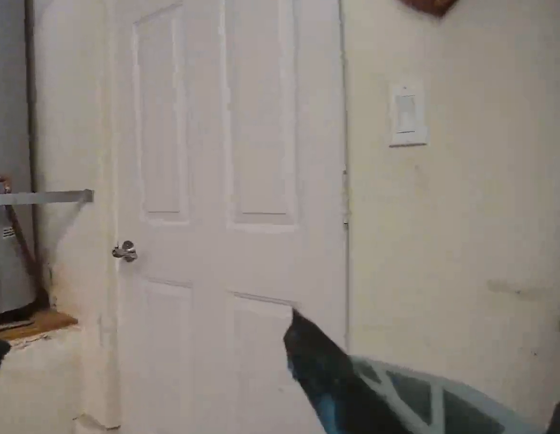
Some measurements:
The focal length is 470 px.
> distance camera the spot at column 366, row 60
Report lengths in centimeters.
Approx. 96.6 centimeters.
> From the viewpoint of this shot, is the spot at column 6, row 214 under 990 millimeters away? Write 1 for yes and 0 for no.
0
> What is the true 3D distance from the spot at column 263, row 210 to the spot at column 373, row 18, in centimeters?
Approx. 48.2 centimeters.
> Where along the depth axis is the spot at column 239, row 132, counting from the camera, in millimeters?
Approx. 1194 millimeters.
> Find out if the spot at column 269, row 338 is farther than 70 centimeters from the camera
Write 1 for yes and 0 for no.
1
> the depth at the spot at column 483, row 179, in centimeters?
Approx. 86.0 centimeters.
